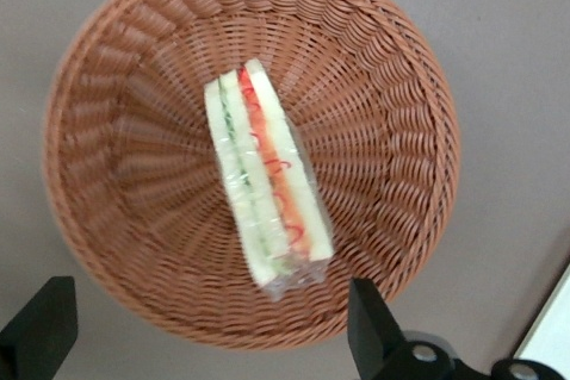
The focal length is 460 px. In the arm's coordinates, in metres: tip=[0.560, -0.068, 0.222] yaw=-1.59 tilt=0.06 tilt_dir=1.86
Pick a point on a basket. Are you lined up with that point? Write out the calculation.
Basket: at (140, 203)
Spot straight below the gripper: (241, 184)
Error right in the picture ≈ -0.089 m
Error up in the picture ≈ -0.040 m
Picture right, in the arm's axes = (cos(yaw), sin(yaw)) = (cos(-1.59), sin(-1.59)) = (-0.019, -1.000)
Picture up, in the arm's axes = (-sin(yaw), cos(yaw)) = (1.000, -0.019)
Move = error right × picture right + error up × picture up = -0.089 × (-0.019, -1.000) + (-0.040) × (1.000, -0.019) = (-0.038, 0.090) m
New position = tip + move = (0.560, -0.068) + (-0.038, 0.090) = (0.522, 0.022) m
Distance to move = √((-0.038)² + 0.090²) = 0.098 m
Lined up (within 0.02 m)? 0.098 ≥ 0.02, so no
